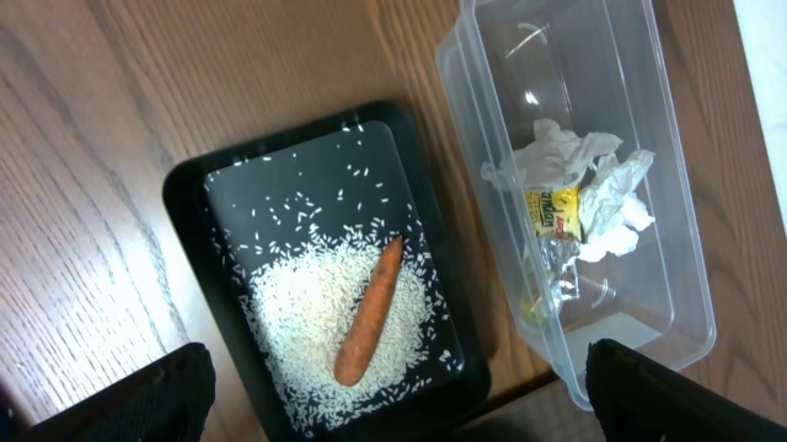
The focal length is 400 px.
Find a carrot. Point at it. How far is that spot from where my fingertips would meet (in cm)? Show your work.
Where the fingertips would meet: pixel (392, 362), depth ~ 9.5 cm
Carrot: pixel (357, 351), depth ~ 32.5 cm
Ahead = object depth - fingertip depth = 32.5 - 9.5 = 23.0 cm
Right of the fingertips ~ -3.1 cm
Down from the fingertips ~ 7.2 cm
Distance = sqrt(ahead**2 + right**2 + down**2) = sqrt(23.0**2 + (-3.1)**2 + 7.2**2) = 24.3 cm
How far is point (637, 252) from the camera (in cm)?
35.6
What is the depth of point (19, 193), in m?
0.290
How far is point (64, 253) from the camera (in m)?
0.300
